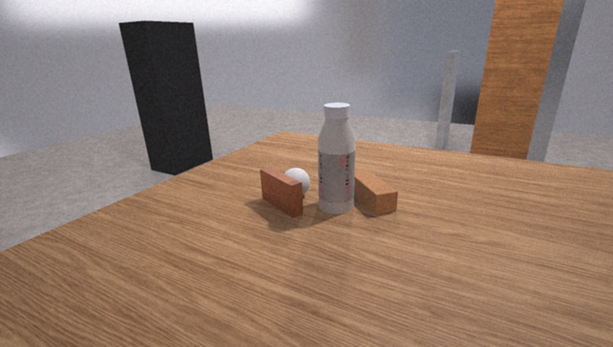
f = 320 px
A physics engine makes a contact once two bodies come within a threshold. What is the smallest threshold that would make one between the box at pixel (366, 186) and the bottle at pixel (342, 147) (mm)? 13 millimeters
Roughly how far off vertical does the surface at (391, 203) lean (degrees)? 0 deg
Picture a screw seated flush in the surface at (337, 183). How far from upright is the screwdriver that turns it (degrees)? 90 deg
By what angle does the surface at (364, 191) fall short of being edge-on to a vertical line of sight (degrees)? 1 deg
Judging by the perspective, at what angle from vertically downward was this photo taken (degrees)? 68 deg
